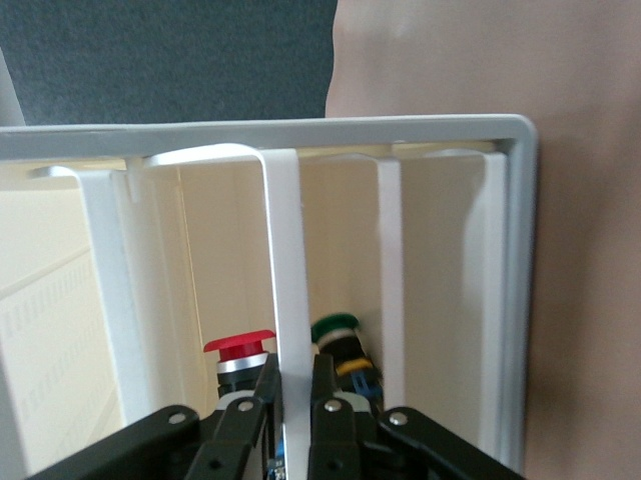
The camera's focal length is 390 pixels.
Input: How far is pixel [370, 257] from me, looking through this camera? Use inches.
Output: roughly 9.3 inches
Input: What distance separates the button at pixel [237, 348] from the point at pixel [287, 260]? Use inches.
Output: roughly 3.2 inches
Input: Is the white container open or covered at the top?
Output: It's open at the top, with no lid on it.
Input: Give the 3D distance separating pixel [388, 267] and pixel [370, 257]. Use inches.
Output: roughly 1.1 inches
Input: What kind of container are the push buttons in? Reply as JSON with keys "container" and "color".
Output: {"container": "bin with dividers", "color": "white"}
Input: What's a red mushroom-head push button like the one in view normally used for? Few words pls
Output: Emergency stop, or stopping a machine
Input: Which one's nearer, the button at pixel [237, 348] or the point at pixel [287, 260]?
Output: the point at pixel [287, 260]
